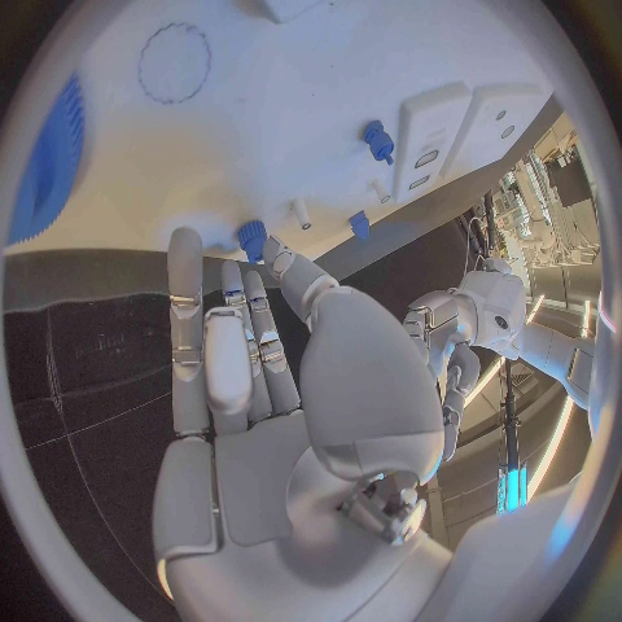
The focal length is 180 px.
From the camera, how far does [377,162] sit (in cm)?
11.1

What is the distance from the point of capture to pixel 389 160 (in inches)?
3.20

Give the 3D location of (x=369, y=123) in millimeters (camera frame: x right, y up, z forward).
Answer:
(37, 87, 75)

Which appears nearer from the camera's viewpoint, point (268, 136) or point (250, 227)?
point (268, 136)

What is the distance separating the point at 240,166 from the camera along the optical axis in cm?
7.4

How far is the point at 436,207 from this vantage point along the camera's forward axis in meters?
0.275

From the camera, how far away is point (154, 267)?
0.348 feet

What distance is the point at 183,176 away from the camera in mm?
61

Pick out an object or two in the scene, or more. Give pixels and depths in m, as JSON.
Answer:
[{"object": "small blue peg", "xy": [253, 233], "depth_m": 0.118}]

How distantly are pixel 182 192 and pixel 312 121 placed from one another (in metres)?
0.071

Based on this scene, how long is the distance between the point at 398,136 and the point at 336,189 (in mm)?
60

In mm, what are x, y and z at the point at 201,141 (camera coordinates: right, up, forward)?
(-43, 56, 52)

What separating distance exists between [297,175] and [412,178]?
0.117 metres

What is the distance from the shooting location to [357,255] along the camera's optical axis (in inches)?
15.91

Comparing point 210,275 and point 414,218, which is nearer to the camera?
point 210,275

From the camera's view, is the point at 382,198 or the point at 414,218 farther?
the point at 414,218

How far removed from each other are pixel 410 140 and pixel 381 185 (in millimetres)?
51

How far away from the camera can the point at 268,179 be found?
9.2 cm
